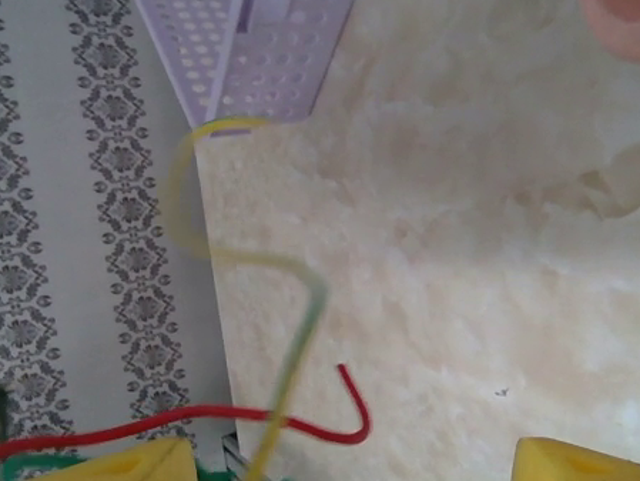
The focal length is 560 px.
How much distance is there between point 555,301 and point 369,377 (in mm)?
177

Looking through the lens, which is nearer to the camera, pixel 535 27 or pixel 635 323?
pixel 635 323

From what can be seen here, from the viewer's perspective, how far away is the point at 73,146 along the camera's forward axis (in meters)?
0.650

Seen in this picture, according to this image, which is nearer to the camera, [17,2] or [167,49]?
[167,49]

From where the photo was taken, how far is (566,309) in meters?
0.242

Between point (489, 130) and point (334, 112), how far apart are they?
0.467 feet

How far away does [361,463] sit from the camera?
1.381ft

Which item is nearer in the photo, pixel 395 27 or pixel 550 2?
pixel 550 2

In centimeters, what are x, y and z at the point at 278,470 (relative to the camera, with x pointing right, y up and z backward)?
(-4.2, -23.7, -57.5)

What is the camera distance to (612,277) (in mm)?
220

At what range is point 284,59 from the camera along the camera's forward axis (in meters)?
0.351

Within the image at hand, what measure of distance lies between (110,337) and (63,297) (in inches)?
2.74

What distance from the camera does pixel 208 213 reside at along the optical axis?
0.642 m

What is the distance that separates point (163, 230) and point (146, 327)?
119 millimetres

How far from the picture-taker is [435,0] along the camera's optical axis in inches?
11.23

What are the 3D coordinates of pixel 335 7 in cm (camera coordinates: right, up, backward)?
(1.0, 14.0, -34.0)

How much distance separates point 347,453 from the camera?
439mm

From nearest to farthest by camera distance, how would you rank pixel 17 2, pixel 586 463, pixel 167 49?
pixel 586 463 → pixel 167 49 → pixel 17 2

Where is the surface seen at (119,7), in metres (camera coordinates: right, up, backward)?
(-0.236, 0.273, -0.675)

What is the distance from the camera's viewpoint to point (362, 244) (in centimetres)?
37.6

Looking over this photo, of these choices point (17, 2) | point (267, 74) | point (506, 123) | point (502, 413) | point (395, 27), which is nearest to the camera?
point (506, 123)

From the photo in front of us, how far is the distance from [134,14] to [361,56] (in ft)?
1.461

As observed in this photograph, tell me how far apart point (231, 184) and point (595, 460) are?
1.688ft
